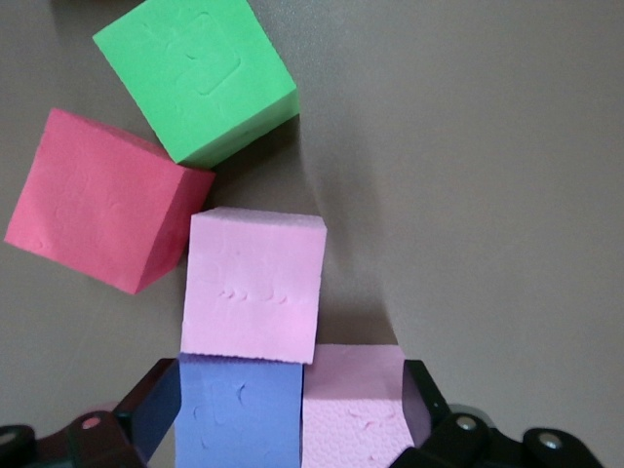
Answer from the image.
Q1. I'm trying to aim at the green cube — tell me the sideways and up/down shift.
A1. 3.6 cm to the left and 13.1 cm up.

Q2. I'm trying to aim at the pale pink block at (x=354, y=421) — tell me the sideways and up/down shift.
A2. 2.9 cm to the right and 2.5 cm down.

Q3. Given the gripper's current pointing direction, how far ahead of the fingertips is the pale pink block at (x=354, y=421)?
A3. The pale pink block at (x=354, y=421) is 1.1 cm ahead.

